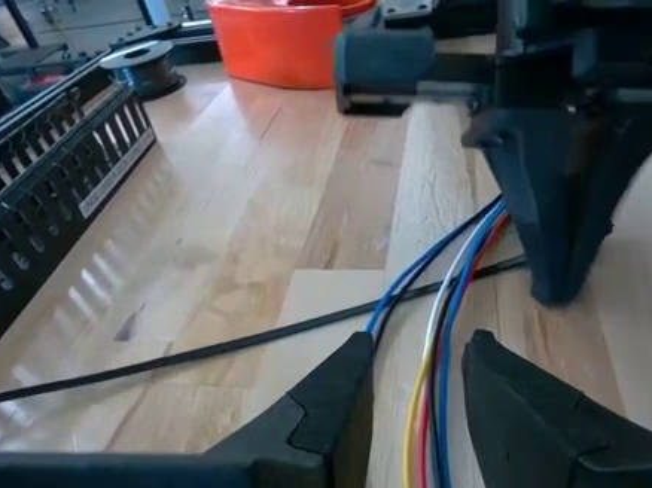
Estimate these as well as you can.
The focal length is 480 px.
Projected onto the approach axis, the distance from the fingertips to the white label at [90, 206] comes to 19.4 cm.
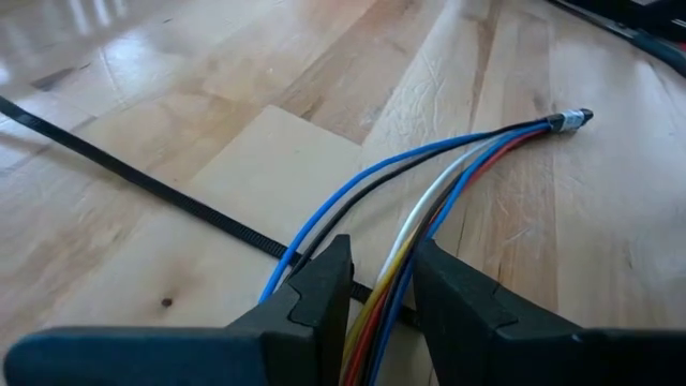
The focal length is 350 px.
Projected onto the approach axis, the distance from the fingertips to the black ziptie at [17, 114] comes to 4.1 cm.
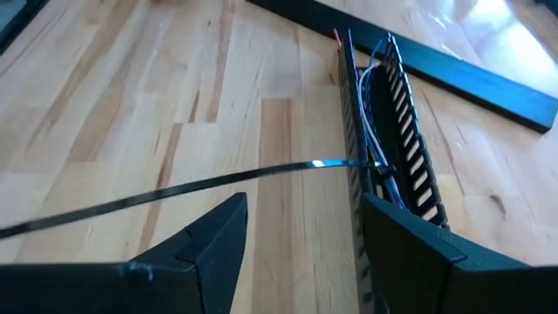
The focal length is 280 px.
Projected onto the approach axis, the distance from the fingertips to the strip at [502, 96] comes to 20.6 cm.
